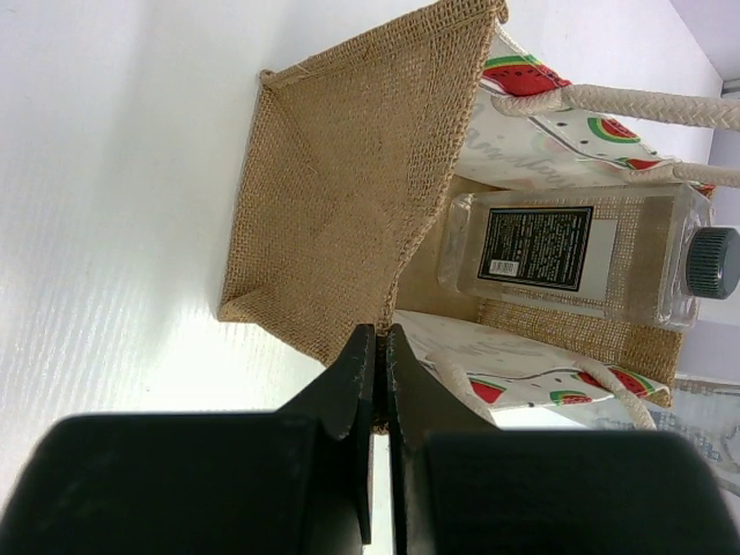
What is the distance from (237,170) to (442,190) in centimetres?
14.9

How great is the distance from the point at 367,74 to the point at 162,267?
0.14 m

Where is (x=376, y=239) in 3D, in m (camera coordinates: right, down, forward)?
(0.000, -0.013, 0.158)

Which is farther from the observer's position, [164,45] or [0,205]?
[164,45]

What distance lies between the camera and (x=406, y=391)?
0.308 feet

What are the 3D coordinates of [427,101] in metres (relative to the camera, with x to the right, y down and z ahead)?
(0.016, -0.056, 0.142)

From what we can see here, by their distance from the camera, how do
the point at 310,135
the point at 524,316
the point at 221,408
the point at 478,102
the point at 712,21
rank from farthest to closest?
the point at 712,21
the point at 524,316
the point at 221,408
the point at 310,135
the point at 478,102

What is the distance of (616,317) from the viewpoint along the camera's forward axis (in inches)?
9.67

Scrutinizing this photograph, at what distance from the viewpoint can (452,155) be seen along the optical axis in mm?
131

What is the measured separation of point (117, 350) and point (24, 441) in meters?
0.05

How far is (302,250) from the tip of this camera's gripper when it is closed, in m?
0.08

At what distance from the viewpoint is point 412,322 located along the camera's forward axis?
0.941ft

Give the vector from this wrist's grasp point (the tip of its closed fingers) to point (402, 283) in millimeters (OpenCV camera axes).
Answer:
(18, -15, 173)

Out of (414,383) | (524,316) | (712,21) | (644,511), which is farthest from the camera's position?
(712,21)

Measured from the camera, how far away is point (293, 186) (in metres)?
0.22

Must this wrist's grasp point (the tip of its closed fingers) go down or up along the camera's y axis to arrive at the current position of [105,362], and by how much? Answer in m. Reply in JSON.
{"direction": "down", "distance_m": 0.021}

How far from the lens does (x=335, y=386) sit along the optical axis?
0.10 metres

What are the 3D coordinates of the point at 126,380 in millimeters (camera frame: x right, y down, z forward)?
(-124, 51, 222)

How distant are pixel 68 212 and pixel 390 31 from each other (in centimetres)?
15.9

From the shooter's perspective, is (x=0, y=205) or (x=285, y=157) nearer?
(x=0, y=205)

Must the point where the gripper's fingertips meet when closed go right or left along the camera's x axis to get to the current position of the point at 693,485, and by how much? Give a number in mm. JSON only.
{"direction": "right", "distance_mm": 22}

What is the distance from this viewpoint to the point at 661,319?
226 millimetres

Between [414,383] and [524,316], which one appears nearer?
[414,383]

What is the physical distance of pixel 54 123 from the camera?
19.2 cm

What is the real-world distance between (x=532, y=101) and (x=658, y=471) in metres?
0.16

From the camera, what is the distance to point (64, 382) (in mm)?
206

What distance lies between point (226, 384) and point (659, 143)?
577 millimetres
